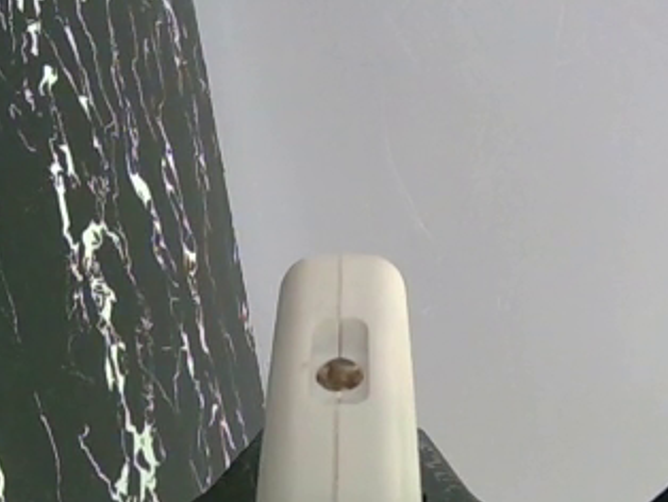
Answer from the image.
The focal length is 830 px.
1. Taking depth into account, what's the distance between the remote control near [339, 428] and the spot at pixel [639, 47]? Round it. Use a full sentence.
The segment joining the remote control near [339, 428] and the spot at pixel [639, 47] has a length of 67 centimetres.
2. Give me the range from the camera to the remote control near [339, 428]. Round it. Use a full sentence.
The remote control near [339, 428] sits 9 centimetres from the camera.
3. Identify whichever of the spot at pixel [343, 260] and the spot at pixel [43, 307] lies farther from the camera. Use a full sentence.
In terms of distance to the camera, between the spot at pixel [343, 260] and the spot at pixel [43, 307] the larger belongs to the spot at pixel [43, 307].
4. what is distance of the spot at pixel [639, 47] to the camera
Round it. Use a full sentence.
Measured from the camera, the spot at pixel [639, 47] is 68 centimetres away.
5. What's the depth to the spot at pixel [130, 64]? Round it. Use a full sentence.
Along the camera's viewing axis, the spot at pixel [130, 64] is 51 centimetres out.
6. What distance separates the spot at pixel [532, 22] from the camera? Round it. Use a full sentence.
From the lens, the spot at pixel [532, 22] is about 69 centimetres away.
7. Distance of the spot at pixel [364, 135] from the lens? Round it. Use a full sentence.
The spot at pixel [364, 135] appears at a camera distance of 72 centimetres.
